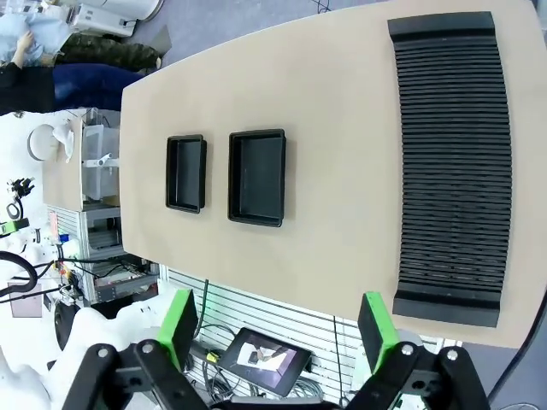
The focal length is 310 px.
The scene depth at the long black slotted rack @ <450, 163> is 40.8 cm.
Seen from the camera, point <479, 103> lies at a depth of 36.8 cm.
As the crow flies, point <39, 347> to the long black slotted rack @ <450, 163> is 354.6 cm.
The z-distance from the camera to point <349, 338> is 69.7 cm.
The camera's distance to point <257, 230> is greater than its distance to point <429, 196> by 22.7 cm.
The distance between the lens and point <449, 161> is 40.6 cm.
